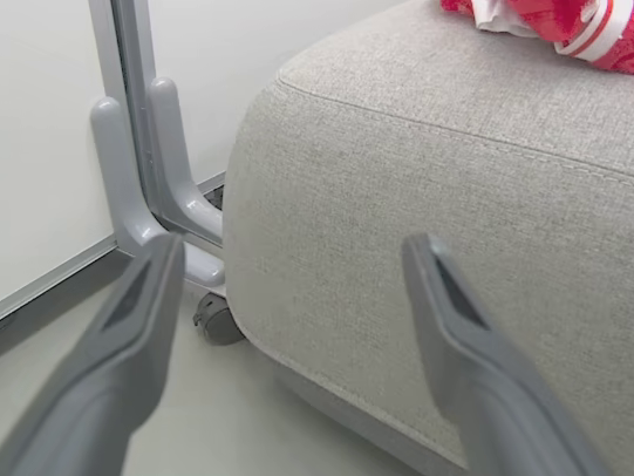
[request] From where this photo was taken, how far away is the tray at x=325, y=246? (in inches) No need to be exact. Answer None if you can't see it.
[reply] None
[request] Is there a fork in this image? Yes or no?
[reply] No
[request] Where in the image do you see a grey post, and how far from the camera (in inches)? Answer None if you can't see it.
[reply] x=123, y=40, 24 inches
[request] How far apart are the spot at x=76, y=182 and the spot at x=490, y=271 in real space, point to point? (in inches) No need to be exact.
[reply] 18
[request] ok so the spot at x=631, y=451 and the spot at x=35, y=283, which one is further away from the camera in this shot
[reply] spot at x=35, y=283
